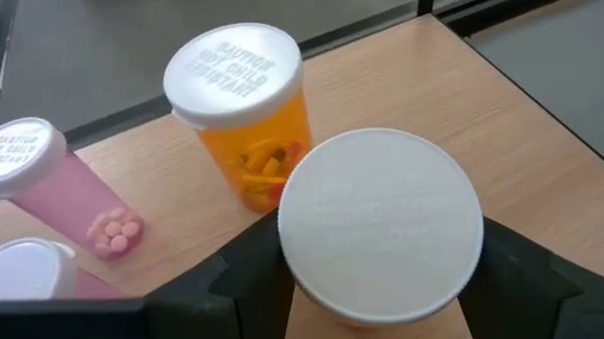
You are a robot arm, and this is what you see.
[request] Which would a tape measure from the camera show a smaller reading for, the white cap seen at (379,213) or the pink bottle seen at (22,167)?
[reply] the white cap
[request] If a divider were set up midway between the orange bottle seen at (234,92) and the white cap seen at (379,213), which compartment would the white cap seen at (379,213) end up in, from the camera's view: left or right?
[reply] right
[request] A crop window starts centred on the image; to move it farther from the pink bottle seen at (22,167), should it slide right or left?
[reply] right
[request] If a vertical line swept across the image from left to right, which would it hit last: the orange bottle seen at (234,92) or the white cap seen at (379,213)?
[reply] the white cap
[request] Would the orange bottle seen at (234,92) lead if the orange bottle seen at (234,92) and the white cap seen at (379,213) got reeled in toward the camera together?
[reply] no
